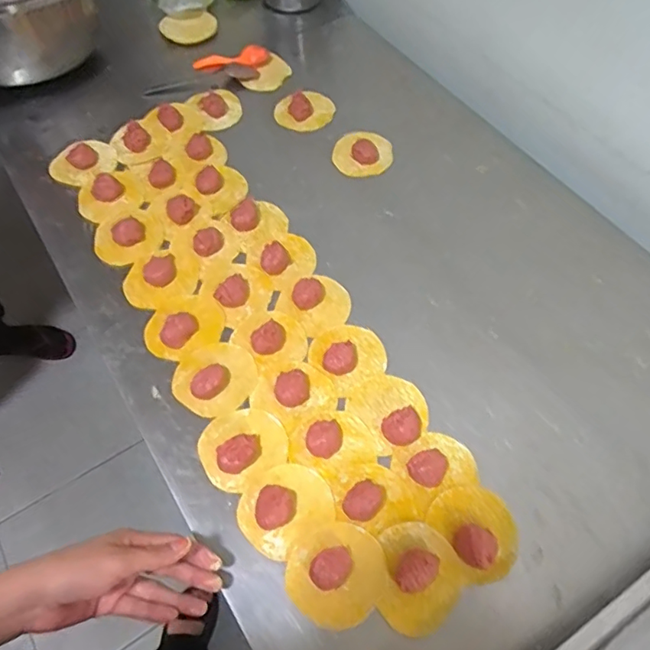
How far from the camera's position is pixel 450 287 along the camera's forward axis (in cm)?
62.8

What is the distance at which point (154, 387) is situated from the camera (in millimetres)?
574

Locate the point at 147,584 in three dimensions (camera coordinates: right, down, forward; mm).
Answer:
(-147, 214, 450)

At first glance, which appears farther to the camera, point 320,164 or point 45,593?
point 320,164

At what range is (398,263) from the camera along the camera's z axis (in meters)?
0.64

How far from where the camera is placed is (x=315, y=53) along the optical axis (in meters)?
0.92

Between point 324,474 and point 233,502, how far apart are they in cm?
8.9

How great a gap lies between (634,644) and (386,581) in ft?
0.68

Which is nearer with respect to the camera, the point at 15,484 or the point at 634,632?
the point at 634,632

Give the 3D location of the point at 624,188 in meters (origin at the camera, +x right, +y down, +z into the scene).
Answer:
(0.374, -0.170, 0.681)

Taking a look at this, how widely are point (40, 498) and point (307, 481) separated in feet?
3.46

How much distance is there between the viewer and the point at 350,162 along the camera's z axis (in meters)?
0.72

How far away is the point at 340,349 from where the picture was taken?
56.3cm

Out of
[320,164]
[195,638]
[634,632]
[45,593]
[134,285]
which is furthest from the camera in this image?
[195,638]

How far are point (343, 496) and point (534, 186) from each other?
17.93 inches

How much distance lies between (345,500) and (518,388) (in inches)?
8.52

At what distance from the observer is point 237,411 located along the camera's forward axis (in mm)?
552

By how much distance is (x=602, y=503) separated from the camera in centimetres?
51.2

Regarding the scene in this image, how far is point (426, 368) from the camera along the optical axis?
1.911 feet

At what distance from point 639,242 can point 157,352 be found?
600mm

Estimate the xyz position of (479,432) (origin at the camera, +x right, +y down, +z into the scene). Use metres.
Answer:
(0.154, 0.108, 0.546)

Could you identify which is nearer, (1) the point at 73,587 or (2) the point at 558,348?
(1) the point at 73,587

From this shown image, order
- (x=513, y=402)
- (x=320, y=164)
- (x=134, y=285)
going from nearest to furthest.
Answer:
(x=513, y=402) → (x=134, y=285) → (x=320, y=164)
